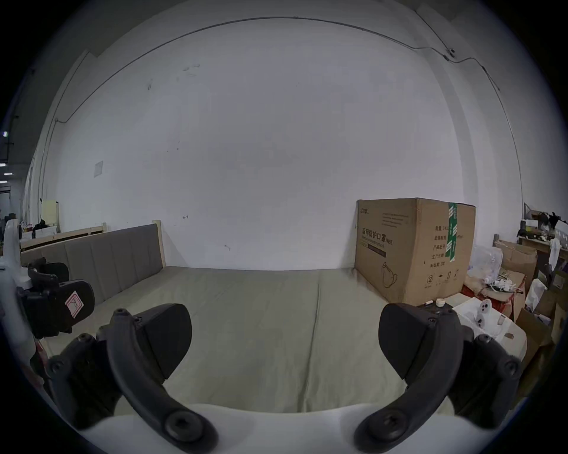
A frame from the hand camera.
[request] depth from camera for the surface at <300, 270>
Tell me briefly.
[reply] Roughly 117 centimetres from the viewpoint.
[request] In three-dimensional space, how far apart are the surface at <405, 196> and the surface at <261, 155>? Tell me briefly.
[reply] Best guess: 116 centimetres.
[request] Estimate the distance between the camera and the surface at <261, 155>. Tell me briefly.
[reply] It's roughly 109 centimetres from the lens.
